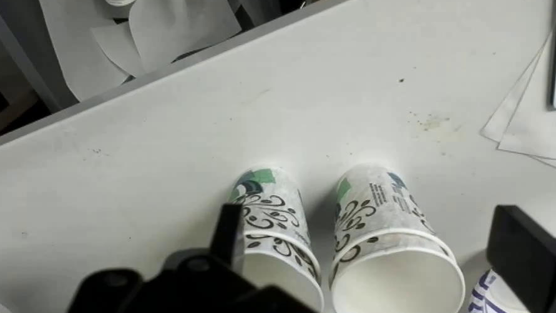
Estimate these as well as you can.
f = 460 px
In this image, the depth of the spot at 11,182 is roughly 41.9 centimeters.
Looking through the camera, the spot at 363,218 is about 32.3 centimeters away.
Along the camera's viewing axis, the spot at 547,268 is 12.5 centimeters out.
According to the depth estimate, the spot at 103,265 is 46.3 centimeters from the camera.
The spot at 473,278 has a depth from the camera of 46.8 centimeters.
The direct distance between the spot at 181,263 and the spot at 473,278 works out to 43.2 centimeters.
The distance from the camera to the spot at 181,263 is 11.4 centimeters.
